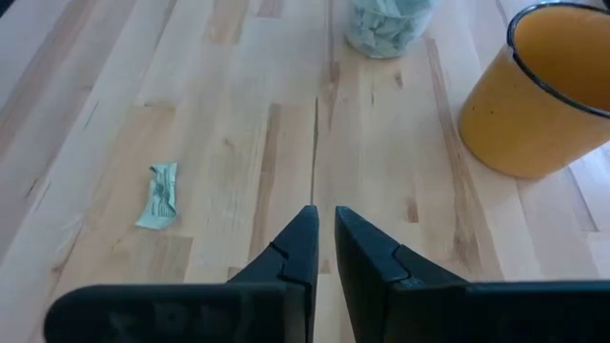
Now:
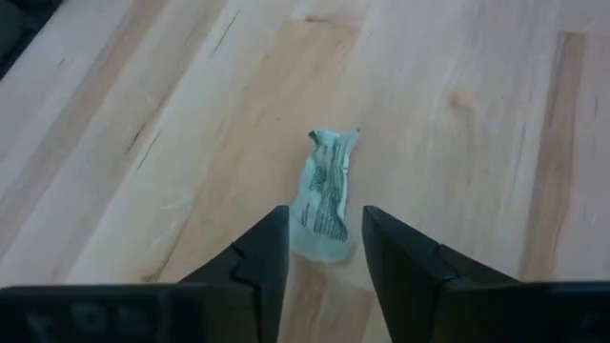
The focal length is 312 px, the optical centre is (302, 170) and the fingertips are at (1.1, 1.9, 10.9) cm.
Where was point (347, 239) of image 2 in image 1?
[175, 214]
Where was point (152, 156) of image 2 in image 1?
[48, 197]
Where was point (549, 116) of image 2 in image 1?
[266, 143]
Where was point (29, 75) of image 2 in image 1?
out of view
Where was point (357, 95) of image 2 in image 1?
[176, 144]
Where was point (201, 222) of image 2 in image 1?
[91, 229]
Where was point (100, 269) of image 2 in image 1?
[21, 268]
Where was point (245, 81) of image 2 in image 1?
[108, 144]
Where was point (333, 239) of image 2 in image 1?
[167, 216]
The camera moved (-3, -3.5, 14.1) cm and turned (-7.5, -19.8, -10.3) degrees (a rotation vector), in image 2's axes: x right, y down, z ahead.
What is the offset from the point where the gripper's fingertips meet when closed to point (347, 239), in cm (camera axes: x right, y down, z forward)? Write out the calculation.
In image 1: (175, 214)
Lens distortion: small
Without the rotation = (175, 214) rotated by (7.5, 19.8, 10.3) degrees = (287, 159)
Shift in y = 159 - 239 = -80 px
Pixels from centre = 159 - 170 = -11 px
Depth = (focal length * move down - pixels from centre * move ahead) / shift = (312 * (-3.5) - (-11) * 14.1) / (-80) = (-1092 - (-155.1)) / (-80) = -936.9 / (-80) = 11.7 cm
Right of the camera = (x - centre x) * depth / focal length = (347 - 302) * 11.7 / 312 = 1.7 cm
Down from the camera = (y - centre y) * depth / focal length = (239 - 170) * 11.7 / 312 = 2.6 cm
Offset = (right, down, depth) - fingertips = (1.7, 2.6, 11.7) - (1.1, 1.9, 10.9) = (0.6, 0.7, 0.8) cm
Between the fingers? yes
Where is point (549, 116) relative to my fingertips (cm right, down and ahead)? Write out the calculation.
In image 1: (266, 143)
Lens distortion: small
Without the rotation = (266, 143) rotated by (7.5, 19.8, 10.3) degrees = (385, 104)
Shift in x = 385 - 549 = -164 px
Pixels from centre = 385 - 302 = 83 px
Depth = (focal length * move right - pixels from centre * move ahead) / shift = (312 * (-3) - 83 * 14.1) / (-164) = (-936 - 1170.3) / (-164) = -2106.3 / (-164) = 12.8 cm
Right of the camera ≈ 10.3 cm
Down from the camera ≈ -2.3 cm
Offset = (right, down, depth) - fingertips = (10.3, -2.3, 12.8) - (1.1, 1.9, 10.9) = (9.2, -4.2, 1.9) cm
Between the fingers? no
